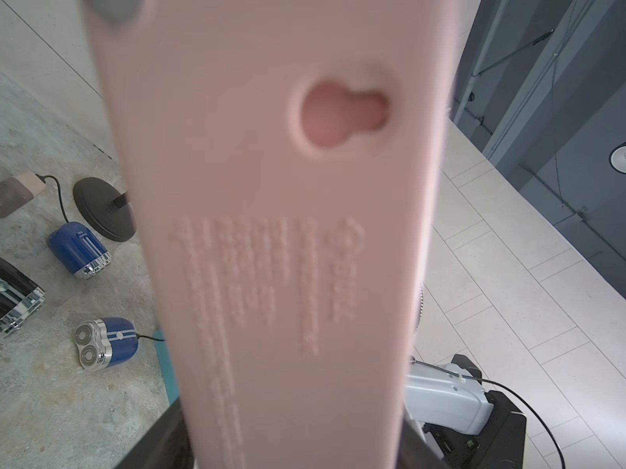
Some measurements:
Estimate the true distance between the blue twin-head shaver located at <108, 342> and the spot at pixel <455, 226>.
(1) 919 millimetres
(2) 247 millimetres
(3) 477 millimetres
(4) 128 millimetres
1
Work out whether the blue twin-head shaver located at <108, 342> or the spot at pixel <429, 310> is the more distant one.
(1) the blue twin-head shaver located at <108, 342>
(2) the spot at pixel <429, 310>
2
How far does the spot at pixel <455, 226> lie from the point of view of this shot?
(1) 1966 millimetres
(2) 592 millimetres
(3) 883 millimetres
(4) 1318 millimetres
3
